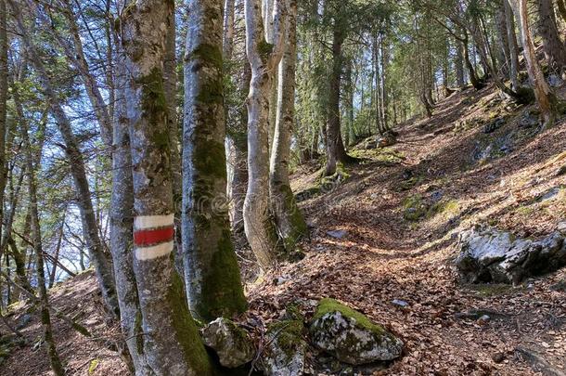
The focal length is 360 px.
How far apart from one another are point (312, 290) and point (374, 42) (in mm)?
13058

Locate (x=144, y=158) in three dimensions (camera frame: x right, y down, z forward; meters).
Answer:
(-0.94, -0.20, 2.47)

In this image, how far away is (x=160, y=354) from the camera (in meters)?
2.55

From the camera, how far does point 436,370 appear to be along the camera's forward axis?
3182 millimetres

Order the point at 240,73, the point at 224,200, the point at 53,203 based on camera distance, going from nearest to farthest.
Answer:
the point at 224,200
the point at 53,203
the point at 240,73

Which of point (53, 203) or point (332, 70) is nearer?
point (53, 203)

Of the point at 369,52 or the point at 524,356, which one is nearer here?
the point at 524,356

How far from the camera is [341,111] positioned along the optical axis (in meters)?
15.2

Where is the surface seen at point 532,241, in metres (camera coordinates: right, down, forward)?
(3.30, 0.71, 4.82)

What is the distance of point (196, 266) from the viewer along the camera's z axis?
12.3 feet

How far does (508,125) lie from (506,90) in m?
1.58

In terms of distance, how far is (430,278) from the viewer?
18.2ft

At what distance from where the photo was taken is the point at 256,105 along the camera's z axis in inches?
250

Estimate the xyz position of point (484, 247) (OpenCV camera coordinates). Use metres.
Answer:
(2.84, 0.84, 5.14)

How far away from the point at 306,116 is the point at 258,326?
37.5 ft

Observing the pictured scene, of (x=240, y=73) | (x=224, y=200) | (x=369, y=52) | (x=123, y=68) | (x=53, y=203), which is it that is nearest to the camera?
(x=123, y=68)

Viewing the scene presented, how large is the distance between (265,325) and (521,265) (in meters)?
3.49

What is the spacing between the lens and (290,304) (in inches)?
153

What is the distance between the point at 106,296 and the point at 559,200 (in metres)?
6.90

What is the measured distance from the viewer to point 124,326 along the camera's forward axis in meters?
2.78

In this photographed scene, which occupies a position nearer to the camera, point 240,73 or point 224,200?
point 224,200

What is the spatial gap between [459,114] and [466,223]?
39.9 ft

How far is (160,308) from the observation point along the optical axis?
2.54m
